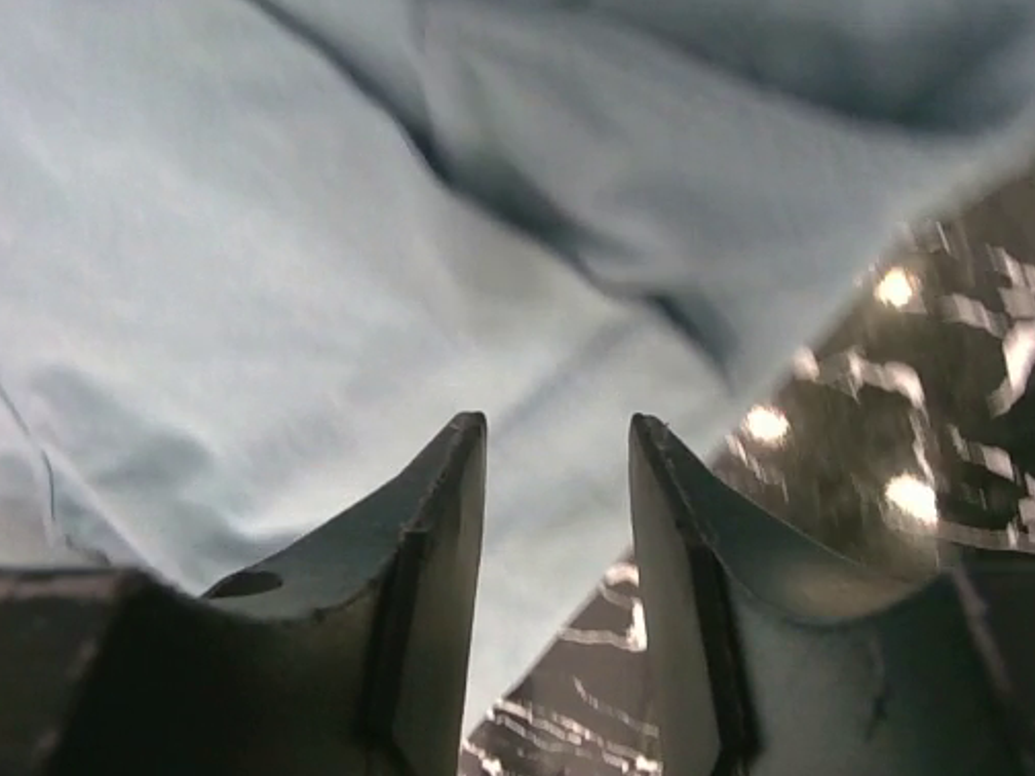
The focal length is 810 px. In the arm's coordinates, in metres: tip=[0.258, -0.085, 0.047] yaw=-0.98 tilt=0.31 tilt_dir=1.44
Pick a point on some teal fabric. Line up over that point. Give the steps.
Teal fabric: at (325, 140)
Spot straight below the gripper: (590, 331)
Error right in the picture ≈ -0.053 m
Error up in the picture ≈ 0.041 m
Picture right, in the arm's axes = (cos(yaw), sin(yaw)) = (cos(-0.98), sin(-0.98)) = (0.557, -0.830)
Picture up, in the arm's axes = (-sin(yaw), cos(yaw)) = (0.830, 0.557)
Move = error right * picture right + error up * picture up = -0.053 * (0.557, -0.830) + 0.041 * (0.830, 0.557) = (0.005, 0.067) m
Target = tip + move = (0.258, -0.085) + (0.005, 0.067) = (0.263, -0.018) m
Distance to move = sqrt(0.005^2 + 0.067^2) = 0.067 m
Already lined up (within 0.02 m)? 0.067 >= 0.02, so no
